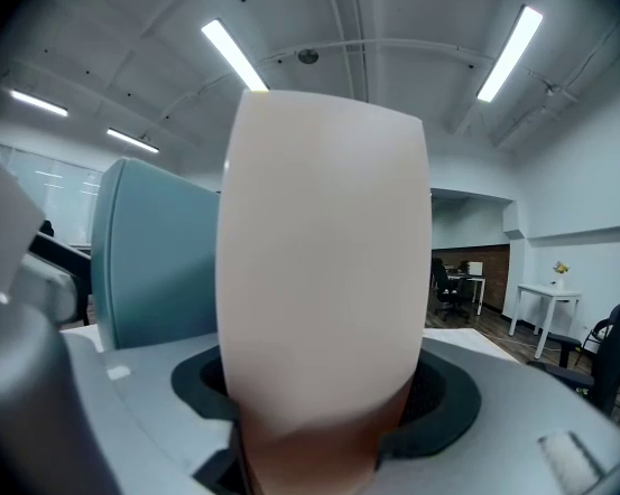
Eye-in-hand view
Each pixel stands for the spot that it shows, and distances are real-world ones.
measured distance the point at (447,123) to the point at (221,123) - 4.504 m
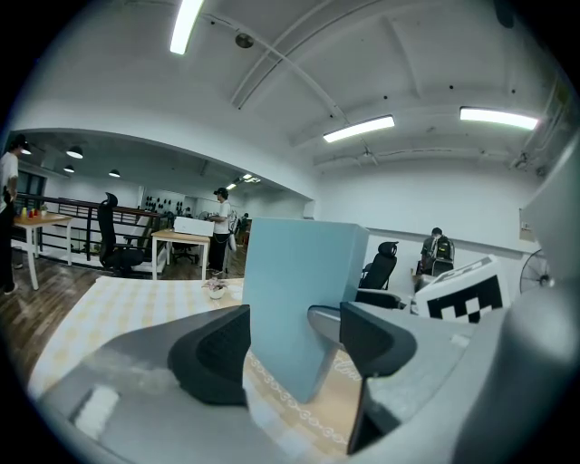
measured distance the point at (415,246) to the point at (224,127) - 4.241 m
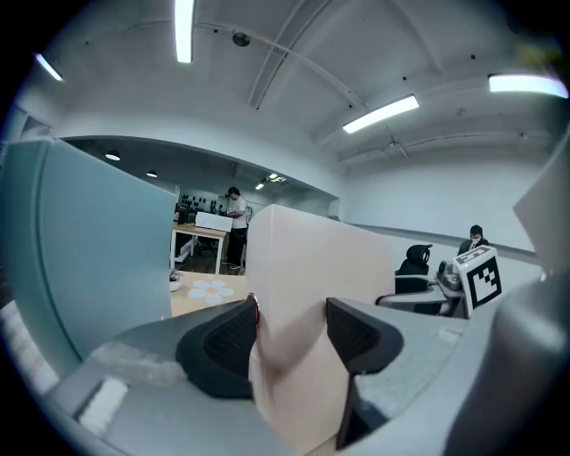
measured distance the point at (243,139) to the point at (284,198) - 3.939 m
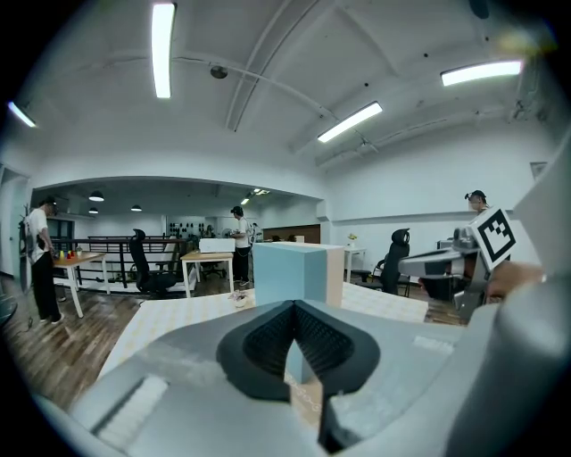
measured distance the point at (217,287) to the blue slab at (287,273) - 2.805 m
